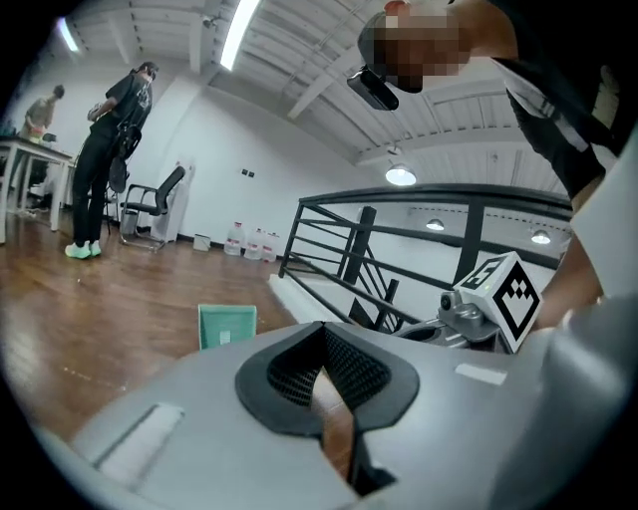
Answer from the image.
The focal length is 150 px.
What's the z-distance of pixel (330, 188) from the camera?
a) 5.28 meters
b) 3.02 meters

b

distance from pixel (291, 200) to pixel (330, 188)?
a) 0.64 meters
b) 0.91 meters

b

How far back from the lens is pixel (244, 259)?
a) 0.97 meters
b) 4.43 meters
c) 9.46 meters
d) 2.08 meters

d

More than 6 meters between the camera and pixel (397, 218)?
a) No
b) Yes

a

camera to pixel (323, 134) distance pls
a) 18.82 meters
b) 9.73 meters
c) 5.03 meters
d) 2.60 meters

d

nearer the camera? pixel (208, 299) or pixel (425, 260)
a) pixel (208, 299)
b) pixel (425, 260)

a

